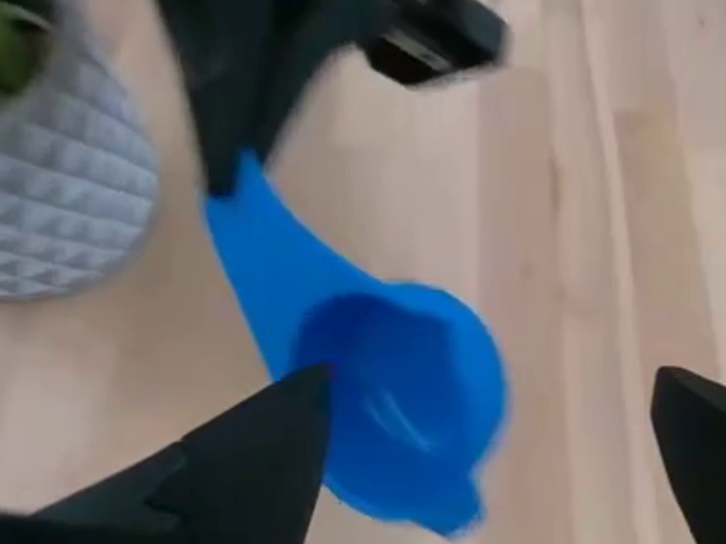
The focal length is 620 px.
How long would a straight line from pixel 425,241 to pixel 577,374 be, in inches? Just the number.
4.4
Between pixel 292,42 and pixel 199,222, what's the distance, in inches? Just the number.
7.9
the depth at pixel 253,461, in inches? Just the number.
3.1
How far back from the lens is pixel 717,471, in inches? Just the number.
3.2
Given 30 in, is pixel 199,222 nearer the camera than that? Answer yes or no.
yes
Judge whether pixel 425,241 lies more than 9 in away from the camera. Answer yes or no.
yes
Any idea how far pixel 380,272 is from pixel 253,461, in inches? Just the number.
10.6
